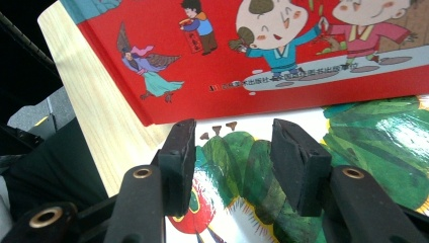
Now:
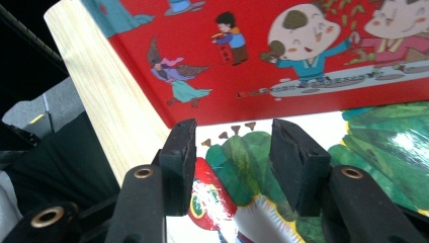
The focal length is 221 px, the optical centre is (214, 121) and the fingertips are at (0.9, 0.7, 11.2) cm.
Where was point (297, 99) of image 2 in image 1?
[272, 94]
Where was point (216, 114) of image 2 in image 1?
[190, 111]
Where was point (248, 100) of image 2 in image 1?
[222, 95]
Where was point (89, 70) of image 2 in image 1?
[79, 73]
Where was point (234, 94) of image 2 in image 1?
[207, 88]
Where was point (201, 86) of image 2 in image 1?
[173, 78]
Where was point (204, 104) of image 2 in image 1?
[178, 99]
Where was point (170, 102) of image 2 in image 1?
[143, 96]
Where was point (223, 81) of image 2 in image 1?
[194, 73]
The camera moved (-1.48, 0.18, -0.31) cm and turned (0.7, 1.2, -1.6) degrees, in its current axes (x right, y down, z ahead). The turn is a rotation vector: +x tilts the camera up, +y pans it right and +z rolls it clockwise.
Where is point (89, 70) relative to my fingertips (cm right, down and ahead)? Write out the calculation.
Same point in image 1: (79, 73)
Lens distortion: small
Corrected for the turn = (79, 73) rotated by (-0.7, -1.2, 1.6) degrees = (74, 71)
Disparity in x = 74 − 89 = -15 px
Pixels from centre = 74 − 214 = -140 px
Depth = (focal length × move right − pixels from centre × move ahead) / disparity = (221 × (-1.48) − (-140) × (-0.31)) / (-15) = (-327.08 − 43.4) / (-15) = -370.48 / (-15) = 24.7 cm
Right of the camera = (x − centre x) × depth / focal length = (89 − 214) × 24.7 / 221 = -14.0 cm
Down from the camera = (y − centre y) × depth / focal length = (70 − 121) × 24.7 / 221 = -5.7 cm
From the fingertips = (right, down, depth) − fingertips = (-14.0, -5.7, 24.7) − (0.9, 0.7, 11.2) = (-14.9, -6.4, 13.5) cm
Between the fingers? no
